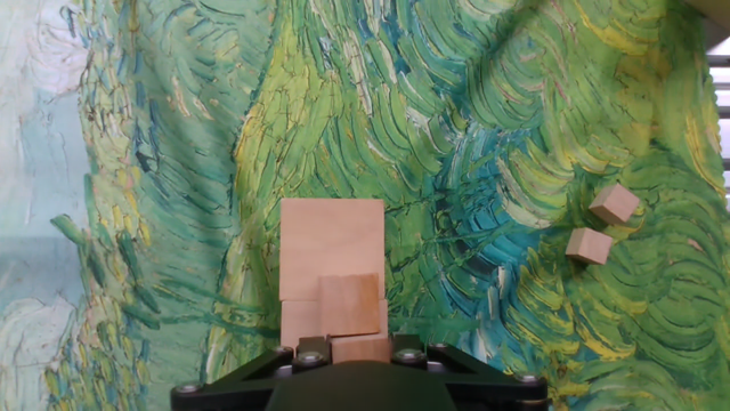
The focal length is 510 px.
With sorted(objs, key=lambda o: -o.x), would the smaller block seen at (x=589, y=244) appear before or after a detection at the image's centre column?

Before

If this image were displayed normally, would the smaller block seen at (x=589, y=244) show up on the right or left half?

Right

